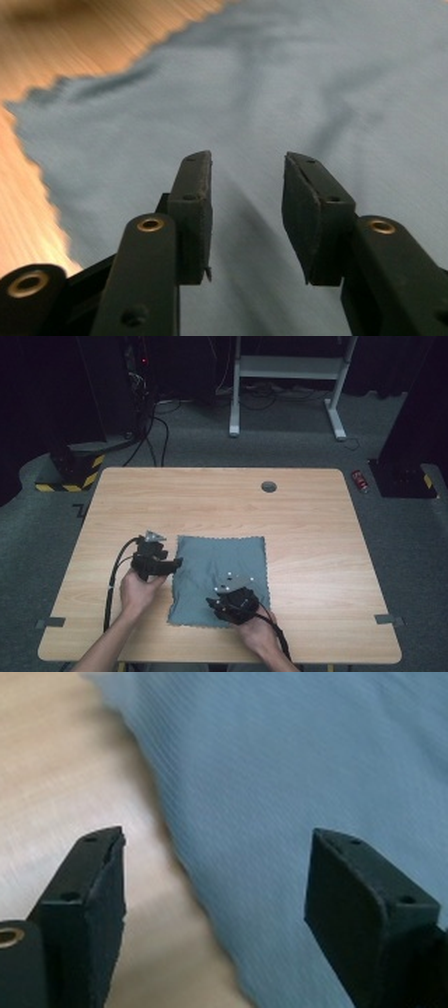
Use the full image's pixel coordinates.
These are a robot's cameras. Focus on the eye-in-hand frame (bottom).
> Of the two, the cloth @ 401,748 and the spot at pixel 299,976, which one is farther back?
the cloth @ 401,748
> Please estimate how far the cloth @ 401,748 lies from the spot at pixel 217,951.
around 4.1 inches
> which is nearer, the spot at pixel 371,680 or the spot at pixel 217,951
the spot at pixel 217,951
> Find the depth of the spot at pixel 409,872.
around 5.9 inches
